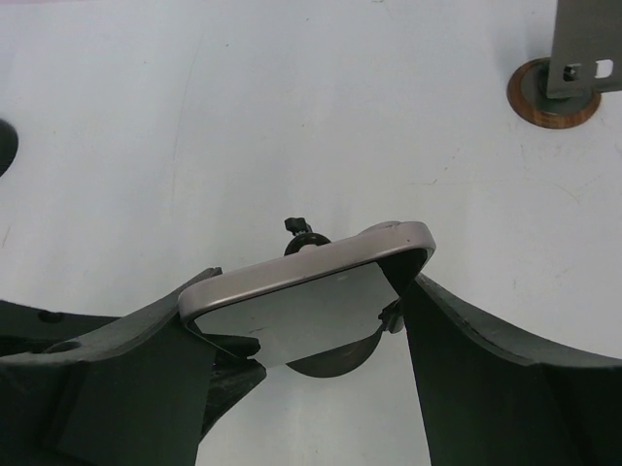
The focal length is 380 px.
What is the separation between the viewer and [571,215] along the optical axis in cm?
36.7

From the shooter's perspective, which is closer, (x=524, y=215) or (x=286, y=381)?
(x=286, y=381)

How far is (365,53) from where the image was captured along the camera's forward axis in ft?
1.535

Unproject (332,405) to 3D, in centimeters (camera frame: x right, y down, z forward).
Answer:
(1.5, 14.9, 33.3)

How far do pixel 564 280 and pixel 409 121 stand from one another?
224 mm

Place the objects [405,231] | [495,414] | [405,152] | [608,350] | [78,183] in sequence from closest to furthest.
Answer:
[495,414] → [405,231] → [608,350] → [405,152] → [78,183]

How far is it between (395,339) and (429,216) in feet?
0.420

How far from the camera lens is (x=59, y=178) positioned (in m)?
0.458

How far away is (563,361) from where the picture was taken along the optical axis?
62 millimetres

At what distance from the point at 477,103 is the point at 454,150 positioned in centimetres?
6.9

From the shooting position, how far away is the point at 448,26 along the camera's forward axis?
0.467m

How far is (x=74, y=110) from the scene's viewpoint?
0.495 m

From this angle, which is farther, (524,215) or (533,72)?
(533,72)

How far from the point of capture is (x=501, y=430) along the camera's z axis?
0.071 meters

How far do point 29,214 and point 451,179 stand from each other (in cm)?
48.4

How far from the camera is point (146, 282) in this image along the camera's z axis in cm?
39.6

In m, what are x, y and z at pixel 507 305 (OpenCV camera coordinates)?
(0.176, 0.064, 0.344)
